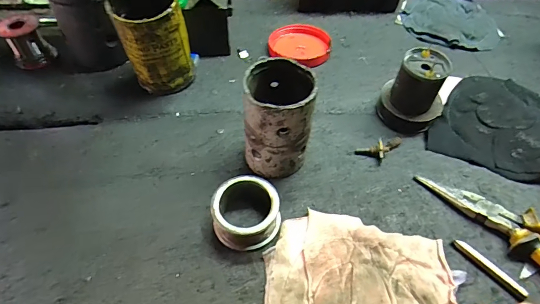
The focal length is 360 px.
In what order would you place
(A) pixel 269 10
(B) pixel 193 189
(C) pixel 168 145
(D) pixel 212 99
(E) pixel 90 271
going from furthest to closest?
(A) pixel 269 10, (D) pixel 212 99, (C) pixel 168 145, (B) pixel 193 189, (E) pixel 90 271

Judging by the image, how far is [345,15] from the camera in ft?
1.971

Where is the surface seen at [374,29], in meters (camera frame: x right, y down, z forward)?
(0.170, -0.201, 0.587)

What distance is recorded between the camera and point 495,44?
56.4 cm

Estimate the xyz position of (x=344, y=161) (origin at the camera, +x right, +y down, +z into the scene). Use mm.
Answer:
(83, 10, 403)

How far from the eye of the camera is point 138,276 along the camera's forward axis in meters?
0.322

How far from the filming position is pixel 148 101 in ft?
1.520

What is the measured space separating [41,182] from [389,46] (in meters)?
0.501

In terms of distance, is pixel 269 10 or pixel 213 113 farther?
pixel 269 10

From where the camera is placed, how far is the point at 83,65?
48.8cm

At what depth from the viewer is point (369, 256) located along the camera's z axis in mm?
323

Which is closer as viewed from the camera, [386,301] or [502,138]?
[386,301]

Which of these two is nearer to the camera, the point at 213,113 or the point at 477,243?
the point at 477,243

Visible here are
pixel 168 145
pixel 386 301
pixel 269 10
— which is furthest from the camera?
pixel 269 10

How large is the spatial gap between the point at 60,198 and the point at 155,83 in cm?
17.0

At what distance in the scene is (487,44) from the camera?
1.846ft

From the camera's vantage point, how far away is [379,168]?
0.397 m

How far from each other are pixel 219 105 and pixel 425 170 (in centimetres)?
25.6

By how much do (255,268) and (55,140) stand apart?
283 mm

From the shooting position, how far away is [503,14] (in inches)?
24.76

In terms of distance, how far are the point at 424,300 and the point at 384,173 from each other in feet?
0.449

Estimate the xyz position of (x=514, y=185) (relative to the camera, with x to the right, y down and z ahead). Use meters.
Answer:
(0.258, 0.035, 0.378)

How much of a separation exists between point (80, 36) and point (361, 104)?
1.213ft
